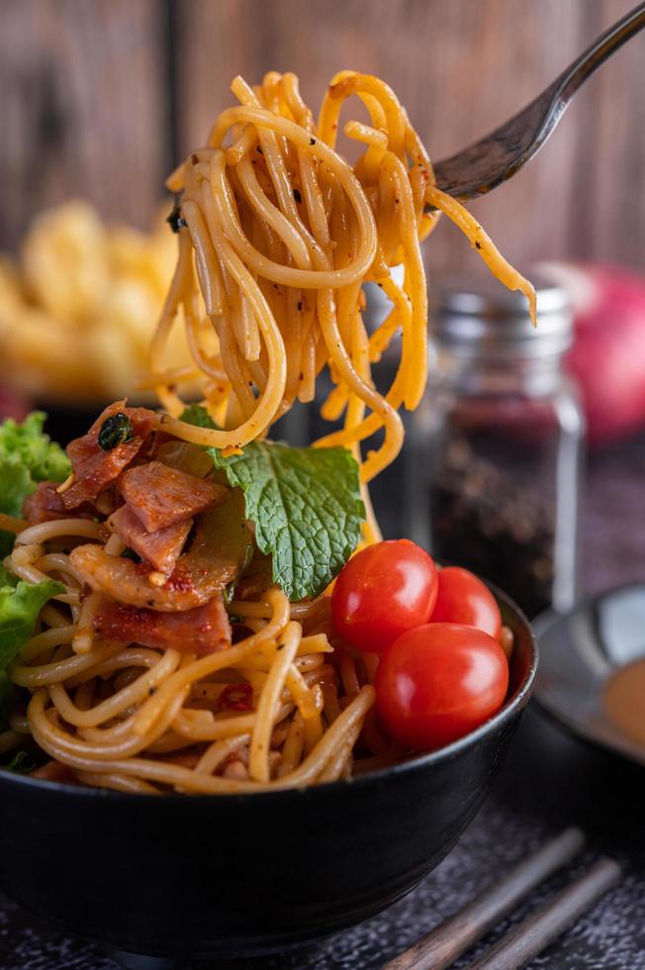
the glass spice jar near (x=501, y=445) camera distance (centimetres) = 57.3
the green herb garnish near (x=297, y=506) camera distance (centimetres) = 34.8
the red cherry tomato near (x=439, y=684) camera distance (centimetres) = 32.3
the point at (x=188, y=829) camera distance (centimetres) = 30.0
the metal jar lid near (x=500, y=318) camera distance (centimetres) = 54.6
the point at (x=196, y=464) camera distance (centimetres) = 34.9
